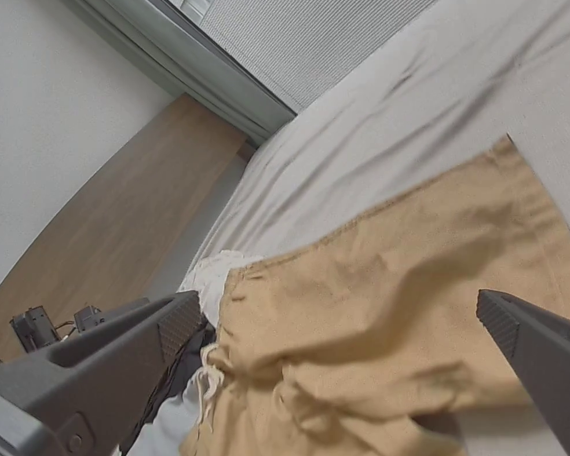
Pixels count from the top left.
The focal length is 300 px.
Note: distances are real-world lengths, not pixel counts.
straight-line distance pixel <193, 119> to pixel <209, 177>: 29.8 cm.
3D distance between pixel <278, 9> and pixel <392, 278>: 118.0 cm.
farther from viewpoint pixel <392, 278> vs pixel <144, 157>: Pixel <144, 157>.
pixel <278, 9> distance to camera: 99.6 cm.
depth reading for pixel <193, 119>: 132.6 cm.
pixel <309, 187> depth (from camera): 61.0 cm.
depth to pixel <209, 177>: 128.4 cm.
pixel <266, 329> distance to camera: 37.2 cm.
